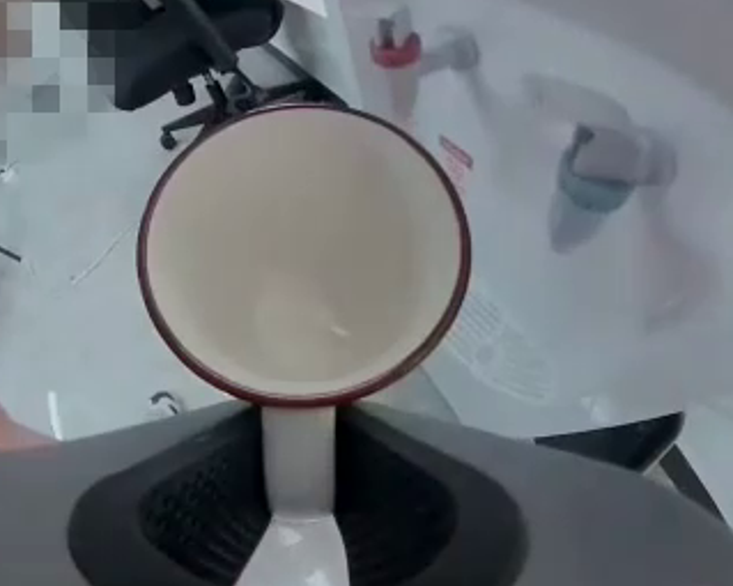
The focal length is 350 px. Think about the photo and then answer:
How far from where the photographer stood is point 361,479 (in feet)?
0.303

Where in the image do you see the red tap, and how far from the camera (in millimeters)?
(400,54), 139 millimeters

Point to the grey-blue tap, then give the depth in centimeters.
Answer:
(591,171), 9.8 centimeters

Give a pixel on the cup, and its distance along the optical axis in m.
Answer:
[302, 249], 0.098 m

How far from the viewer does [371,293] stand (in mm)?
98

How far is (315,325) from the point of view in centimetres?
9.7

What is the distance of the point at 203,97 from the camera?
1134mm

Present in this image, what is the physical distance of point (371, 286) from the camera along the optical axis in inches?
3.87

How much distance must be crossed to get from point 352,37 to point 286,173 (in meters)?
0.166

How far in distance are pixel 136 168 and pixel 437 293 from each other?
1534 millimetres

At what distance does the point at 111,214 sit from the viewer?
1.112 metres

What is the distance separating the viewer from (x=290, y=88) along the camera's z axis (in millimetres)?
1092

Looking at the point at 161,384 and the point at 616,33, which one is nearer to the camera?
the point at 616,33

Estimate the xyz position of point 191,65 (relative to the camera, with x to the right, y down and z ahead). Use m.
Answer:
(-0.409, -0.535, 0.644)

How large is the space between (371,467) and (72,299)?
1.398 meters

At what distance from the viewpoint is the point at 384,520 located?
8.6 centimetres

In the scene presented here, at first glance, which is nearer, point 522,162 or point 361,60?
point 522,162

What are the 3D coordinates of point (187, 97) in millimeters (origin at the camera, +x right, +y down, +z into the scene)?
(-565, -613, 894)

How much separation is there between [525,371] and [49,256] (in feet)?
5.473

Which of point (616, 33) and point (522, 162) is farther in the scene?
point (522, 162)
